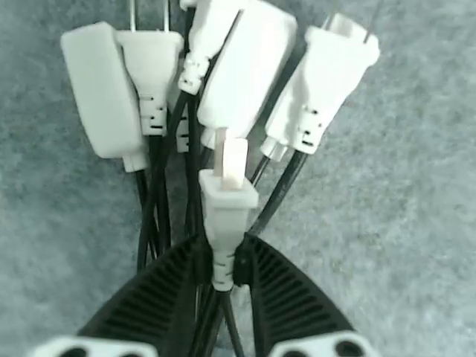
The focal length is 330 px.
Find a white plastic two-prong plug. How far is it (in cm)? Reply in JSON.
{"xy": [335, 63], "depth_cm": 11.3}
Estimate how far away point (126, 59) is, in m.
0.126
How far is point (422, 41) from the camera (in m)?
0.139
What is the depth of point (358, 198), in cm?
14.9
